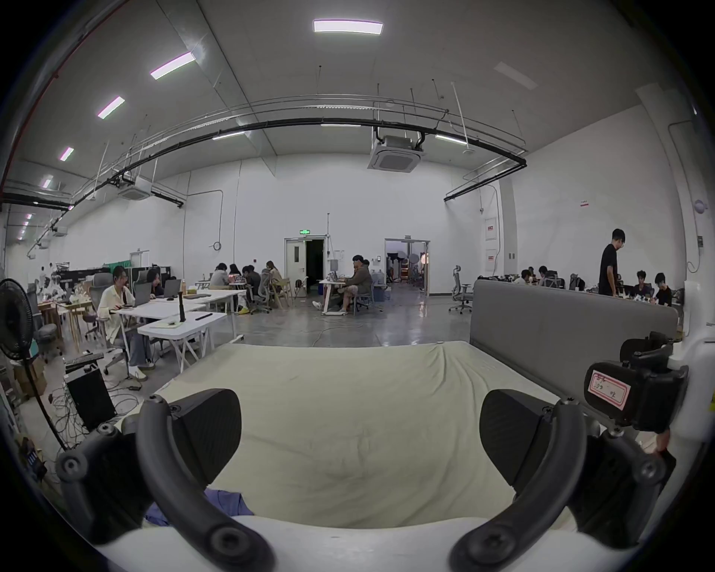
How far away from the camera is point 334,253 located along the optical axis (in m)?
7.242

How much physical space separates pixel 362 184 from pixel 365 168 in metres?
0.678

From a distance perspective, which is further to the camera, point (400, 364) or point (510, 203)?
point (510, 203)

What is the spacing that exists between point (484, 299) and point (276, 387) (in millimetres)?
1473

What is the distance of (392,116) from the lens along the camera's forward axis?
4.287 metres

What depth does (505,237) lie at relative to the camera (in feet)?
21.278

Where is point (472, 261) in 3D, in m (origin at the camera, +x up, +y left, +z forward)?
(1.023, -4.560, 7.677)

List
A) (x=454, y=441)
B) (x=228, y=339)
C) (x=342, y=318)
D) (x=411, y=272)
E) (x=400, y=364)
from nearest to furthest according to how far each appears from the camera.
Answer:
(x=454, y=441), (x=400, y=364), (x=228, y=339), (x=342, y=318), (x=411, y=272)

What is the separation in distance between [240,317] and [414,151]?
509.7 cm

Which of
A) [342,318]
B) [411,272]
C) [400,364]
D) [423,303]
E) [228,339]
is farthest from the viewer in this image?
[411,272]

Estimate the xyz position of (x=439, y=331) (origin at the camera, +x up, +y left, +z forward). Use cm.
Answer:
(-81.1, -146.3, 357.3)

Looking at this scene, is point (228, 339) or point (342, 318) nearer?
point (228, 339)

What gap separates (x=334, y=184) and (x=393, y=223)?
2.566 metres

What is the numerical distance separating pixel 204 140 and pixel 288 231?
4.400 metres

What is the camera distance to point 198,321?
118.2 cm

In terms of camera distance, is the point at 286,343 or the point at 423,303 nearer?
the point at 286,343

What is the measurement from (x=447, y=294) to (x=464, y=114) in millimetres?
6219

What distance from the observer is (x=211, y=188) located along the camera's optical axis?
258.95 inches

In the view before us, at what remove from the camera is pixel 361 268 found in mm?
4567

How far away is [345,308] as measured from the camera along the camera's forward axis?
15.670 feet

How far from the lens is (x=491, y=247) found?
283.40 inches

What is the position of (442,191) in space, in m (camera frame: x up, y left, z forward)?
(3.733, -3.288, 7.339)

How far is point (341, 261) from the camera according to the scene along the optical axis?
7293mm
